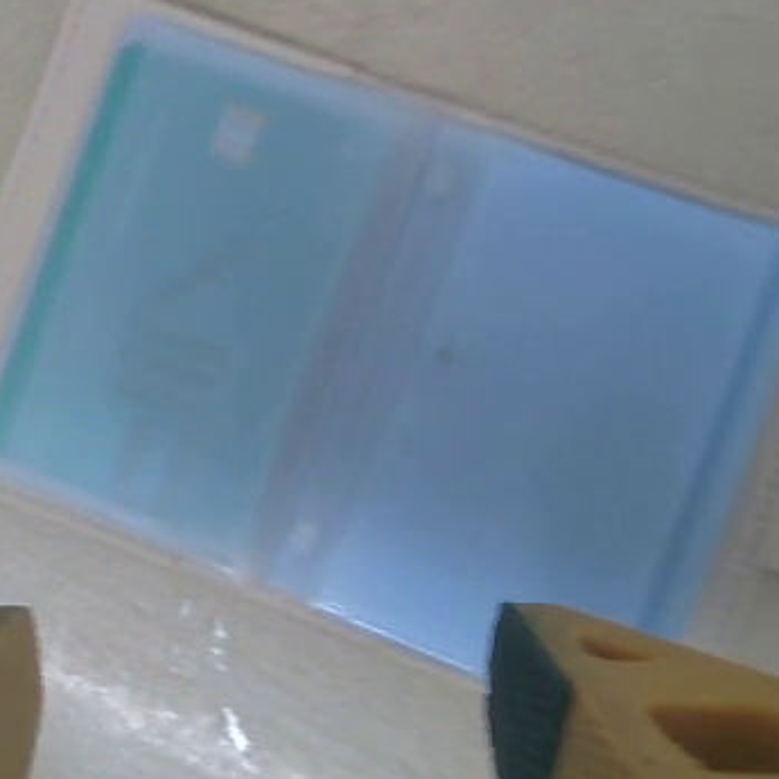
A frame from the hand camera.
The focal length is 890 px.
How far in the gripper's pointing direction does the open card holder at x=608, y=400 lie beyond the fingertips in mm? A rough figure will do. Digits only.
74

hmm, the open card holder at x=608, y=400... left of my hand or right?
right

